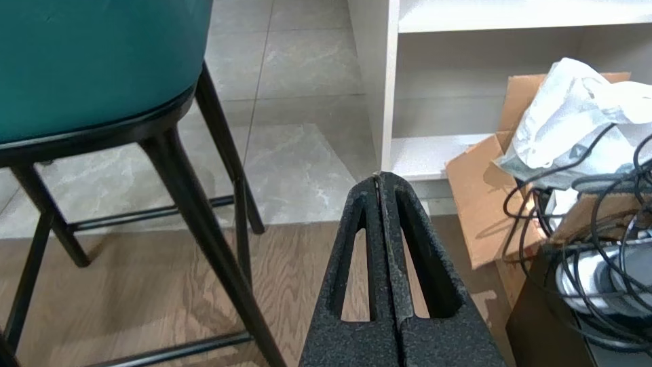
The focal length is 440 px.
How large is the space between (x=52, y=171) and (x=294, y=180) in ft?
2.247

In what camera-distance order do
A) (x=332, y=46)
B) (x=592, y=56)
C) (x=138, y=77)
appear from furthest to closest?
(x=332, y=46) > (x=592, y=56) > (x=138, y=77)

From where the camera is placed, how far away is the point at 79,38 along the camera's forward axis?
1.093 ft

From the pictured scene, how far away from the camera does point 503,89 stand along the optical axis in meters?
1.210

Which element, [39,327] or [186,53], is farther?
[39,327]

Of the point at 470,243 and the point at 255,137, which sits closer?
the point at 470,243

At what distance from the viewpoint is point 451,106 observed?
1.186m

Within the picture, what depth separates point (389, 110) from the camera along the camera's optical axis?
86.0cm

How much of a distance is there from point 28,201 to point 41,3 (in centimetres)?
104.1

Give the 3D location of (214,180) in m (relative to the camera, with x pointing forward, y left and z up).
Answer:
(1.182, 0.297, 0.008)

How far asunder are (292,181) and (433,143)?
0.375 metres

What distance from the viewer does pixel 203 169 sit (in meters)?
1.215

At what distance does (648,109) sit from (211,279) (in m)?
0.831

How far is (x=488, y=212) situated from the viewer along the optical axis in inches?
30.42

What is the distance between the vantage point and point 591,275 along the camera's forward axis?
550mm

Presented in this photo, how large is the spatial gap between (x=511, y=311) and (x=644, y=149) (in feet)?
1.215

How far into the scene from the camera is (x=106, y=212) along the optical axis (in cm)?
110.6

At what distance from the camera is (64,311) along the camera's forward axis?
894mm

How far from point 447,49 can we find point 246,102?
2.197 ft

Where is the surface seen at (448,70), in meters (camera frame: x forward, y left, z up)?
(1.208, -0.338, 0.310)

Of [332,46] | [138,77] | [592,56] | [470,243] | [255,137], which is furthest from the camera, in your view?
[332,46]

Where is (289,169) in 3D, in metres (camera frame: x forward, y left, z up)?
(1.202, 0.098, 0.038)

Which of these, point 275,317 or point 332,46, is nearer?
point 275,317
